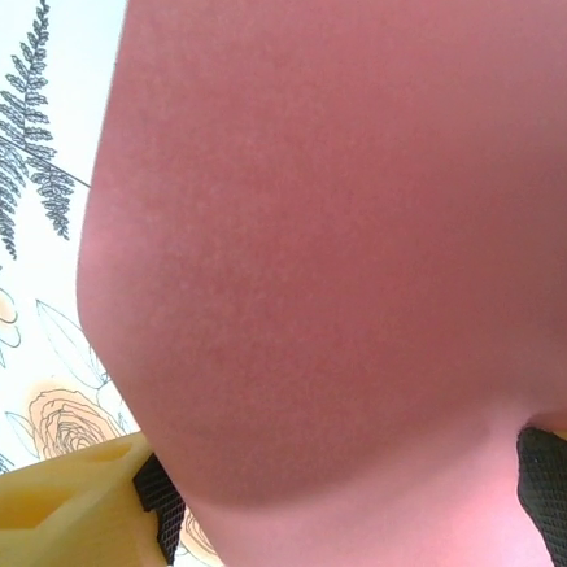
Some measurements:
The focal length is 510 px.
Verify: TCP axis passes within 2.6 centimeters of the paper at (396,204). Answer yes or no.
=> no
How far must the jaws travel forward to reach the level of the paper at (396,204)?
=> Roughly 0.6 centimeters.
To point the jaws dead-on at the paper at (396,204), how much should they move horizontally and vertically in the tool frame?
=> Right 0.4 centimeters / up 4.5 centimeters.
